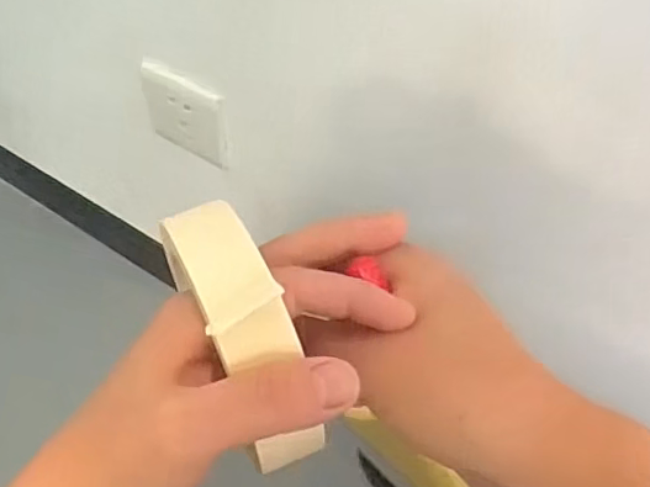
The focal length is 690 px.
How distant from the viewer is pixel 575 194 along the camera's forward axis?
534 mm

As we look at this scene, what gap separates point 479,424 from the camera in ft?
0.764

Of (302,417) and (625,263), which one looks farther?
(625,263)

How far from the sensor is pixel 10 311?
1010 millimetres

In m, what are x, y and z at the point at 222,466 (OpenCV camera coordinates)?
(-0.107, 0.233, 0.713)

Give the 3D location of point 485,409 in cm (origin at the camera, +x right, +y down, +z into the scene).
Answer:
(5.1, 5.4, 23.4)

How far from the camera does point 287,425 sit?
0.215 metres

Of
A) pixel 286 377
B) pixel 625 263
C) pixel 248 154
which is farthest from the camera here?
pixel 248 154

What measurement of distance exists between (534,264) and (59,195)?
711mm

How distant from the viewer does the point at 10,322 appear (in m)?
1.006

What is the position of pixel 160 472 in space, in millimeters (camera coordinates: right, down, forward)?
(-50, 70, 207)

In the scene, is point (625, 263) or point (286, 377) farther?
point (625, 263)

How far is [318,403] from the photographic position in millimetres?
216

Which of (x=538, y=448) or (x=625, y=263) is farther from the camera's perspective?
(x=625, y=263)

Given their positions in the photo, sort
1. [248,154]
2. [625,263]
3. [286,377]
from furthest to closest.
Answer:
[248,154], [625,263], [286,377]

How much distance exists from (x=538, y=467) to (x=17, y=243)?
961 mm

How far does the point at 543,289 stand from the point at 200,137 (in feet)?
1.033

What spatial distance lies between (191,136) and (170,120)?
0.024 m

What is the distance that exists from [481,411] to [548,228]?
34.4 cm

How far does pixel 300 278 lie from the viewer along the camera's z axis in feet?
0.808

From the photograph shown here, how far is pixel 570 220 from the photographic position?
540mm

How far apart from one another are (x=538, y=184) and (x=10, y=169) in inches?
31.12

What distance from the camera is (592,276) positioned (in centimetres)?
56.2
